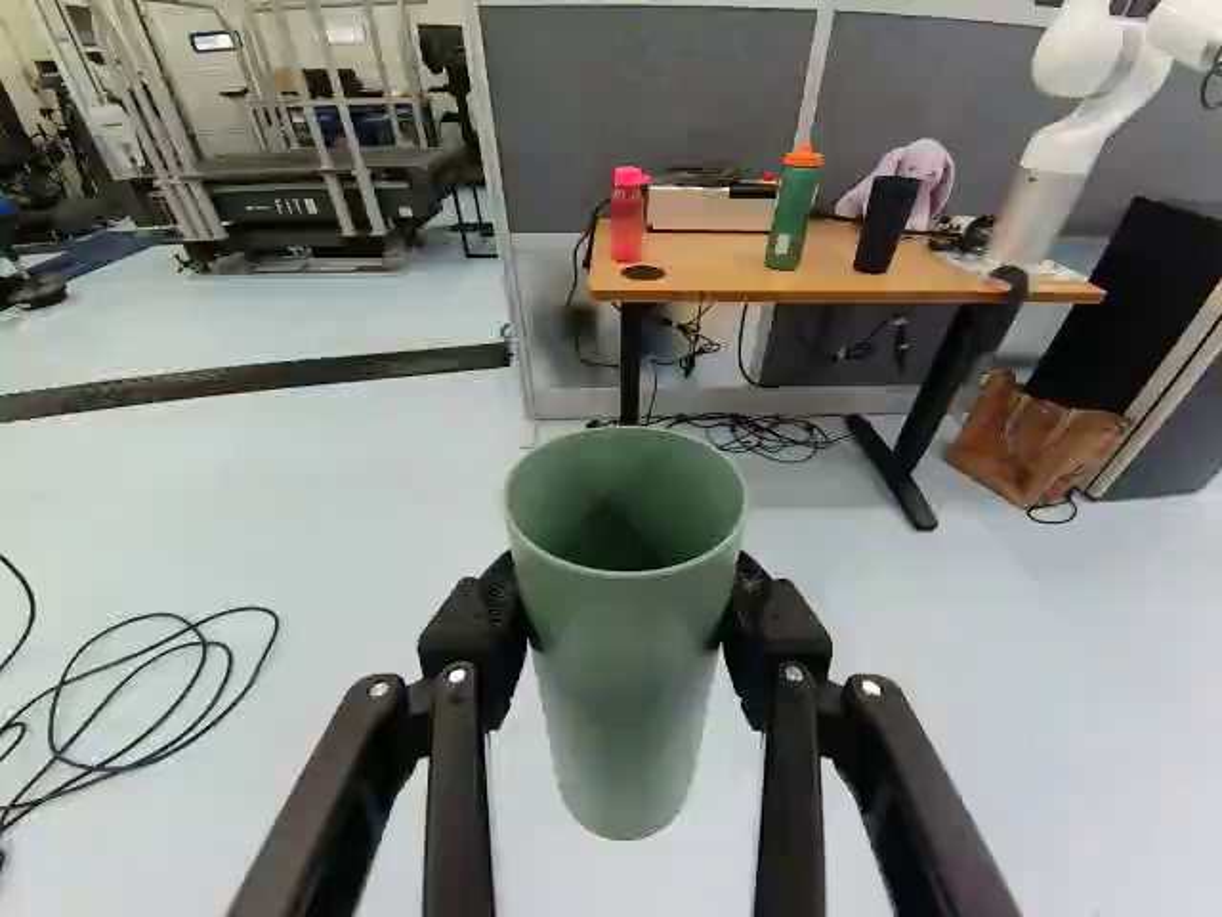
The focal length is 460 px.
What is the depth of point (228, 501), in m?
1.366
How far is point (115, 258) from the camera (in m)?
3.419
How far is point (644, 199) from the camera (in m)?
0.935
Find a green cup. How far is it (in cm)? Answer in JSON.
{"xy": [629, 669], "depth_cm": 13.5}
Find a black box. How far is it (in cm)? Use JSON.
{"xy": [1144, 287], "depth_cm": 105.1}
